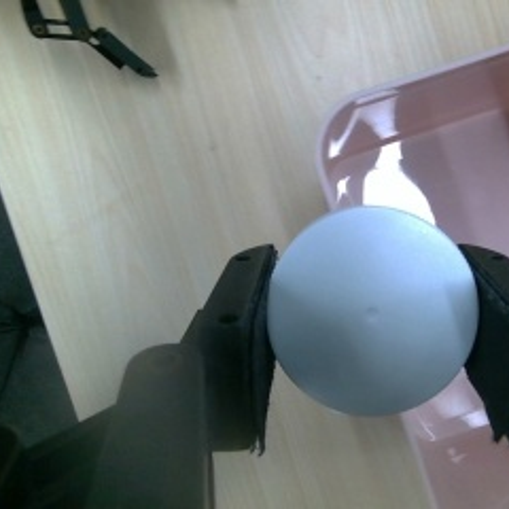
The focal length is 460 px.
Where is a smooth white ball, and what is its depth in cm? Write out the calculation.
Position in the image: (372, 291)
Edge pixels: (268, 310), (478, 310)
Apparent size = 478 - 268 = 210 px
Physical size ≈ 4.0 cm
Distance = focal length × physical size / apparent size = 460 × 4.0 / 210 = 8.8 cm
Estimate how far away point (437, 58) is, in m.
0.308
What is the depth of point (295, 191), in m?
0.314
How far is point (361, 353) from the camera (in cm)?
8.6
